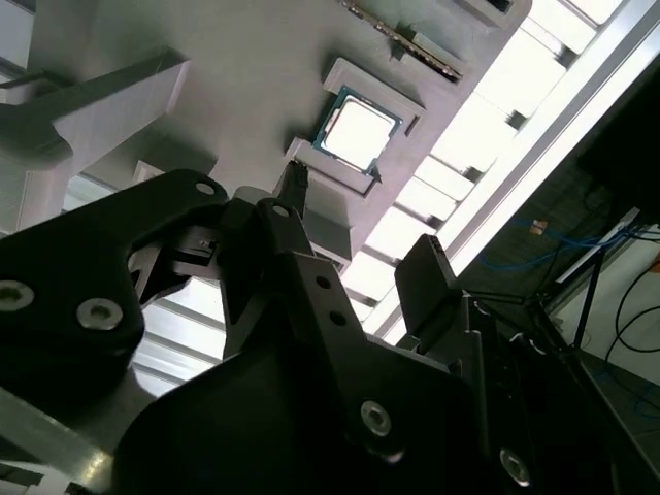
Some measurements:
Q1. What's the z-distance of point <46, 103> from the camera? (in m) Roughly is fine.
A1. 0.12

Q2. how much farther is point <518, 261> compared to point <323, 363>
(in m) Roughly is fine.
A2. 1.25

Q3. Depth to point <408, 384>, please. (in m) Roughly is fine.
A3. 0.08

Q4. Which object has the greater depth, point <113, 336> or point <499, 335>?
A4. point <499, 335>

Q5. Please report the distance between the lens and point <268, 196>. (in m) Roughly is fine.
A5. 0.12

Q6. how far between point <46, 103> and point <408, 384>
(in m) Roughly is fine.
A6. 0.13

